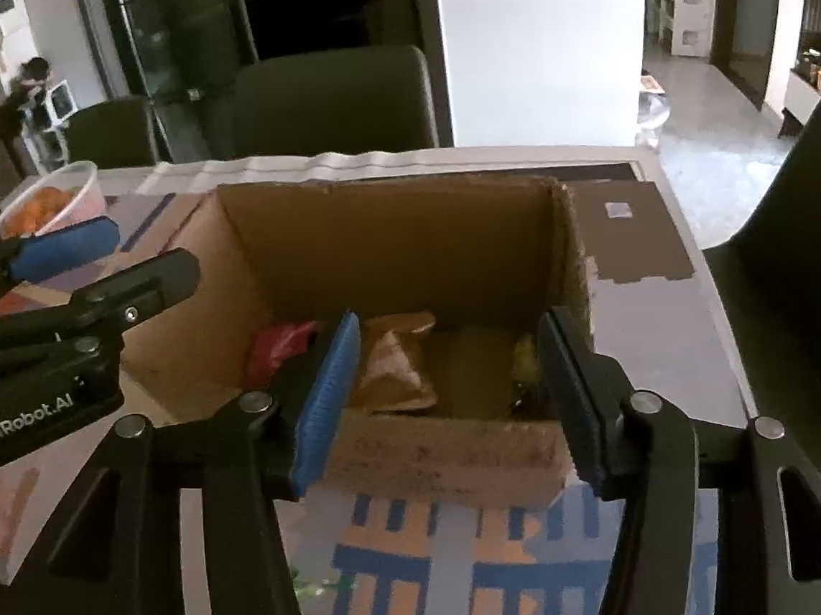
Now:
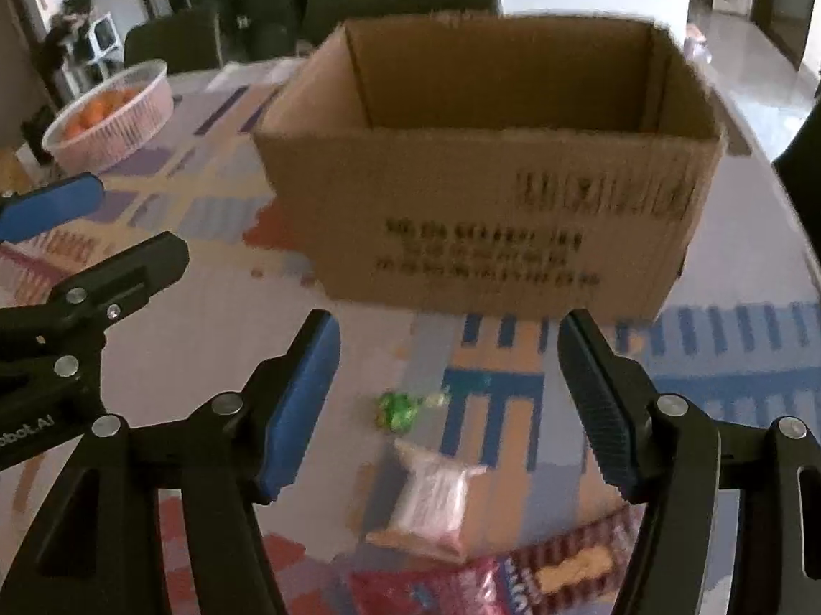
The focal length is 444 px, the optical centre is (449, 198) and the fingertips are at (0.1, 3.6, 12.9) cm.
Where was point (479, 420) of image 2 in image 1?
[367, 600]
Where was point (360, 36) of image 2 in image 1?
[236, 206]
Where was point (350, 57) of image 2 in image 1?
[228, 223]
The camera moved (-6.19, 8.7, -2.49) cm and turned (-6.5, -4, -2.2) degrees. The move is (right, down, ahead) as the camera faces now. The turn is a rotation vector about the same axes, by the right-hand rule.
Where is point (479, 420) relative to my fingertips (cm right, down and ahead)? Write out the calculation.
Match in image 1: (367, 600)
Lens distortion: too large to triangulate
Depth by eye ≈ 23.6 cm
Right of the camera ≈ 1.8 cm
Down from the camera ≈ 13.0 cm
From the fingertips = (right, down, depth) - fingertips = (1.8, 13.0, 23.6) - (0.1, 3.6, 12.9) = (1.7, 9.4, 10.7) cm
Would the fingertips close on that exact spot? no
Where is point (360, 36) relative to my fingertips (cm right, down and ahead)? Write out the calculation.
Match in image 1: (236, 206)
Lens distortion: too large to triangulate
Depth by eye ≈ 31.5 cm
Right of the camera ≈ -6.7 cm
Down from the camera ≈ -12.2 cm
From the fingertips = (right, down, depth) - fingertips = (-6.7, -12.2, 31.5) - (0.1, 3.6, 12.9) = (-6.8, -15.8, 18.6) cm
Would the fingertips close on that exact spot? no
